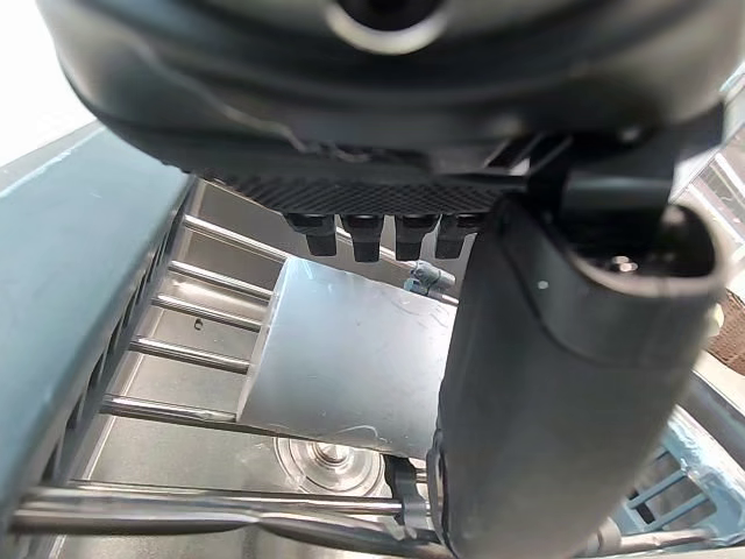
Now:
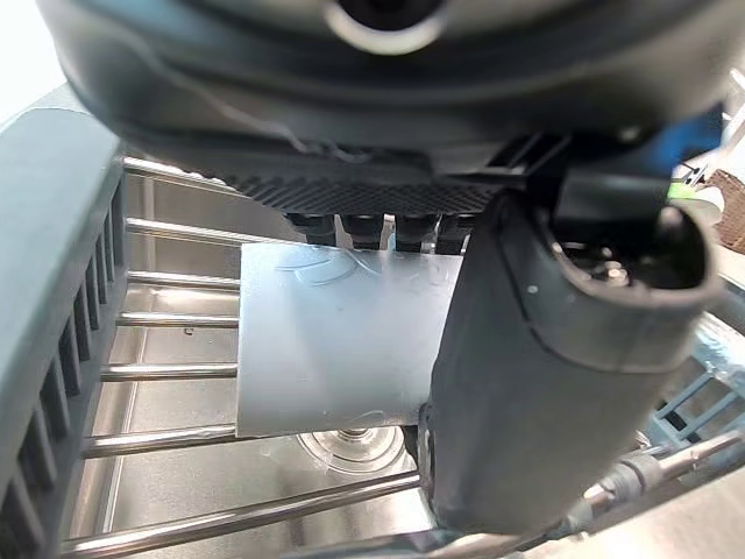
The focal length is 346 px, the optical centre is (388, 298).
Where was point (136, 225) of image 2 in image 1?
[204, 227]
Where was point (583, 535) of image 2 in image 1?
out of view
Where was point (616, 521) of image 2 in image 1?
out of view
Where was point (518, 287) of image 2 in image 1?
on the gripper
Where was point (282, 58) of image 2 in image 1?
on the gripper
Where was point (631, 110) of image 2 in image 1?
on the gripper
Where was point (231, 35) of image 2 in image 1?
on the gripper
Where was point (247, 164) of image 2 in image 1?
on the gripper
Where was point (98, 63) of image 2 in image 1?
on the gripper
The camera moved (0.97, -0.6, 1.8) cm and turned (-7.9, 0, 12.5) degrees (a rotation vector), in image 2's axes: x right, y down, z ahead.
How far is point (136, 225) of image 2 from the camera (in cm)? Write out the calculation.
Same point in image 1: (204, 227)
Lens distortion: small
Without the rotation = (204, 227) rotated by (7.9, 0, -12.5) degrees = (182, 220)
Shift in x = 182 - 136 = 46 px
Pixels from centre = 182 - 388 = -206 px
Depth = (focal length * move right - pixels from centre * move ahead) / shift = (346 * 0.97 - (-206) * 1.8) / 46 = (335.62 - (-370.8)) / 46 = 706.42 / 46 = 15.4 cm
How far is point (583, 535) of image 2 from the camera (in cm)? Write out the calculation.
Same point in image 1: out of view, so can't triangulate
Estimated depth ≈ 11.0 cm
